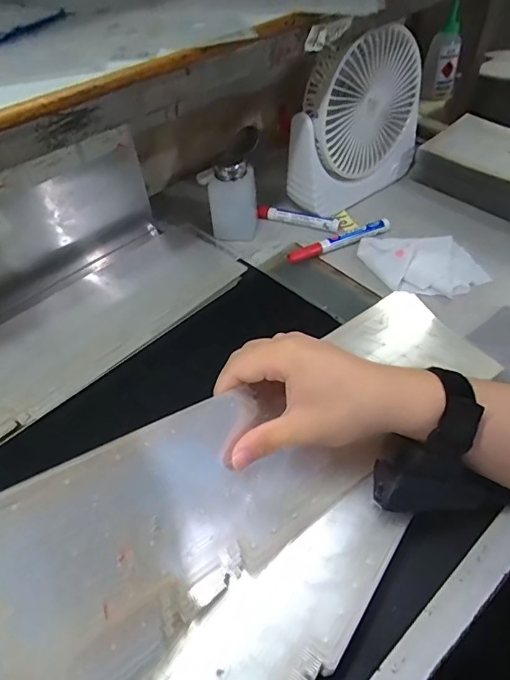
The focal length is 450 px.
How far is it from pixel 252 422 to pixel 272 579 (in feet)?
0.344

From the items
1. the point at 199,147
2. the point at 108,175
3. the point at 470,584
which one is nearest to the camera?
the point at 470,584

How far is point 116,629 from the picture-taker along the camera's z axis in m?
0.252

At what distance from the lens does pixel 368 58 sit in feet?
1.648

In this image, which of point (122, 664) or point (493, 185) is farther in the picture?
point (493, 185)

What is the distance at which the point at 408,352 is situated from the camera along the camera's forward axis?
0.417 metres

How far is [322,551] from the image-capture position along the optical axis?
31.1 centimetres

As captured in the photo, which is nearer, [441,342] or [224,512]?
[224,512]

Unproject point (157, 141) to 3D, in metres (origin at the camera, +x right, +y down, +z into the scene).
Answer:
(-0.152, -0.311, 0.703)

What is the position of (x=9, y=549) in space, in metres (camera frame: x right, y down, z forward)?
(-0.128, 0.110, 0.234)

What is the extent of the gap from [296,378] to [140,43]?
0.292 m

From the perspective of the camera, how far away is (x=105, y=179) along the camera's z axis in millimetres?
546

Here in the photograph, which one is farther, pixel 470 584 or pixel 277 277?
pixel 277 277

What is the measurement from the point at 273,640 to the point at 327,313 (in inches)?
12.51

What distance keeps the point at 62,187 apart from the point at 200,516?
0.412 meters

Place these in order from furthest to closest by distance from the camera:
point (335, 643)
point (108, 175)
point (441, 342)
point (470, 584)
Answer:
point (108, 175), point (441, 342), point (470, 584), point (335, 643)

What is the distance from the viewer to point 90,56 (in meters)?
0.337

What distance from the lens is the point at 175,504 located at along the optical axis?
0.950 feet

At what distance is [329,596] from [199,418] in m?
0.144

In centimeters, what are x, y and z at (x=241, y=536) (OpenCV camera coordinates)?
(-0.9, 13.3, 30.3)

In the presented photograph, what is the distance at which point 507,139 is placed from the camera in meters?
0.622

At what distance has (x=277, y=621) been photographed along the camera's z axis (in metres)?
0.285

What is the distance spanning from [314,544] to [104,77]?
35.9 centimetres
